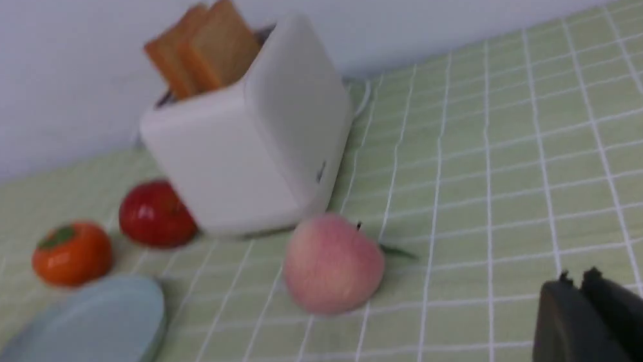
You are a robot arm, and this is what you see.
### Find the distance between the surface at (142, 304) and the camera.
569 mm.

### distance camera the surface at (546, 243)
432 mm.

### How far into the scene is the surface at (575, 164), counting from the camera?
488 mm.

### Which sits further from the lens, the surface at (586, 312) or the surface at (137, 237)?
The surface at (137, 237).

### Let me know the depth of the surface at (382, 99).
738 mm.

